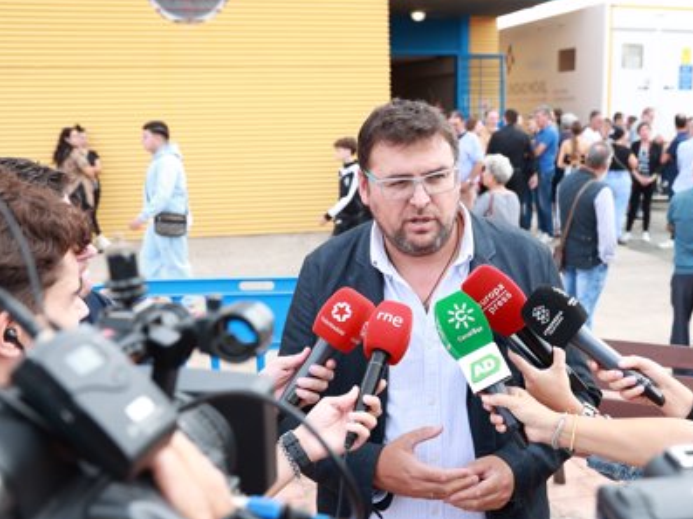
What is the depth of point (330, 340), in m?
2.332
